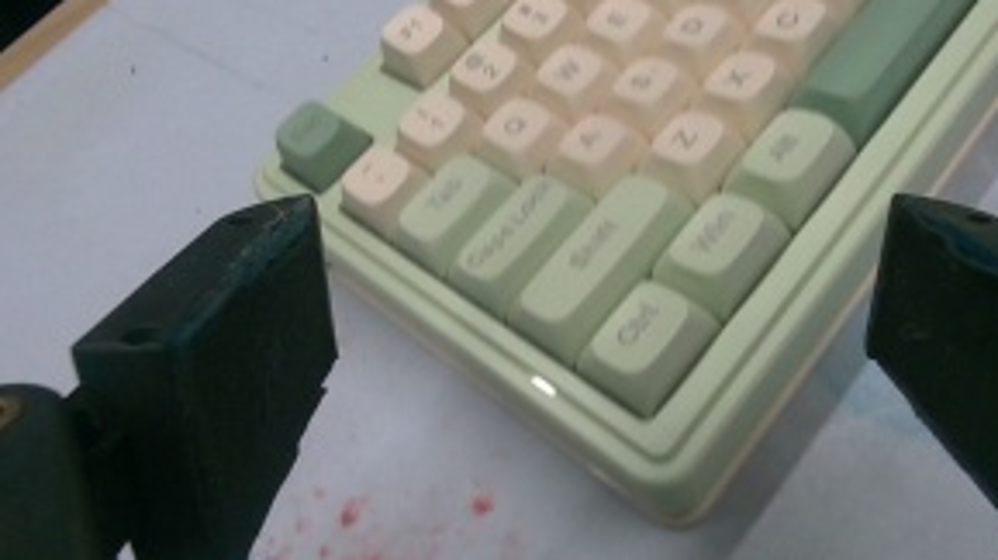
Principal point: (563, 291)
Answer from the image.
> Give the green space bar's coordinates in the camera frame, in mm, with axes x right, y down, z forward.
(60, -43, 150)
> Give me the signed offset of the Ctrl key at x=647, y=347 from the camera along each of the axes x right, y down, z forward, in mm.
(15, 10, 133)
